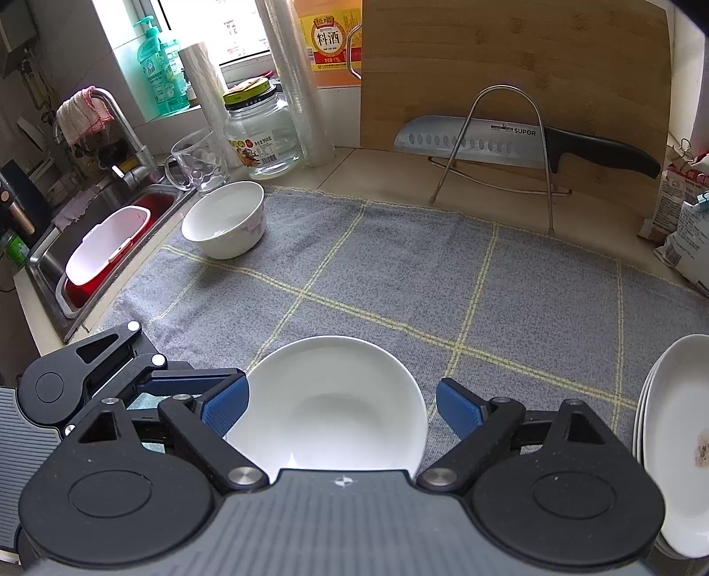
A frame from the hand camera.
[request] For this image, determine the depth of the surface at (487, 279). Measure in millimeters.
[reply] Looks like 287 mm.
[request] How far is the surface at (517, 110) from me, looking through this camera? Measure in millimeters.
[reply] 252 mm, roughly.
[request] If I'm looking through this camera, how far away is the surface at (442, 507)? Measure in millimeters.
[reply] The depth is 48 mm.
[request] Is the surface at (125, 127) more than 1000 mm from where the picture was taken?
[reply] No
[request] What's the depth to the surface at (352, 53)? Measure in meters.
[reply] It's roughly 0.361 m from the lens.
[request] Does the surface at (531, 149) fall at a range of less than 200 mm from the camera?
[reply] No
